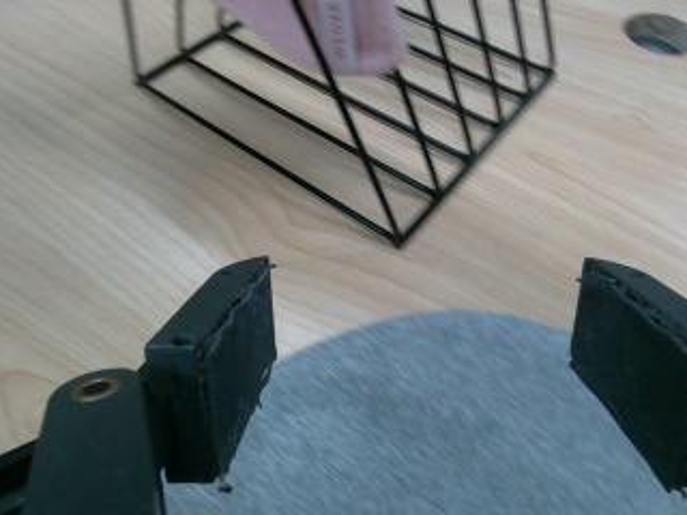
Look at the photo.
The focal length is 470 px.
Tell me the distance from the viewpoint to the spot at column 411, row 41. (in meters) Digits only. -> 0.294
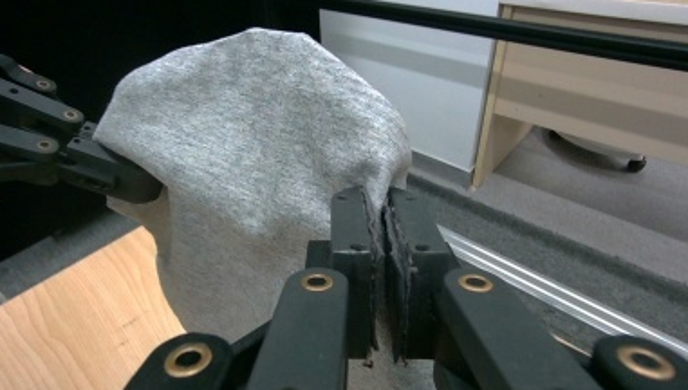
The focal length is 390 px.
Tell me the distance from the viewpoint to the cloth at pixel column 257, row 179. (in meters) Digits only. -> 0.145
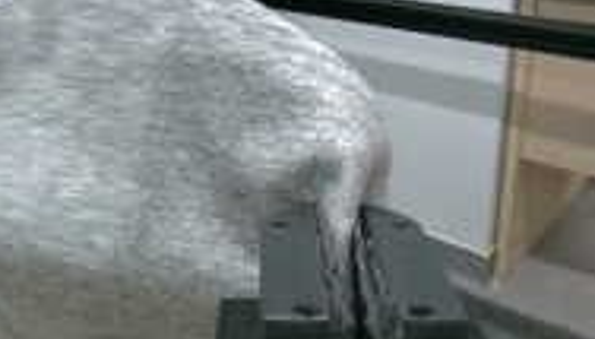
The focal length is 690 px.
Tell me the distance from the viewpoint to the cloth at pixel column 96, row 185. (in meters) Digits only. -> 0.146
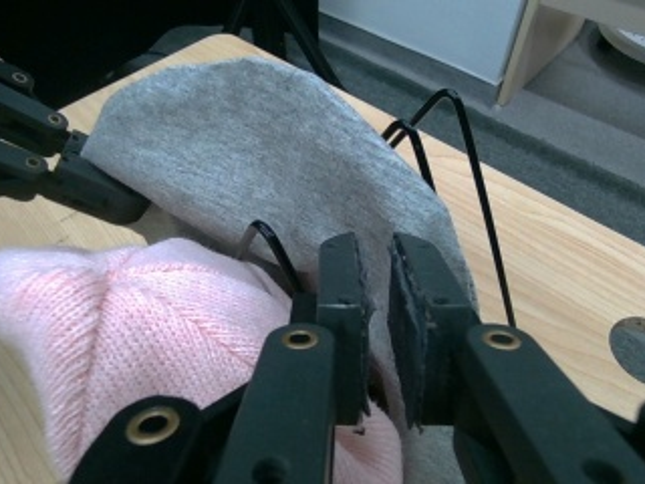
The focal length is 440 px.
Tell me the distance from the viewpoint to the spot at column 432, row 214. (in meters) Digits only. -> 0.110
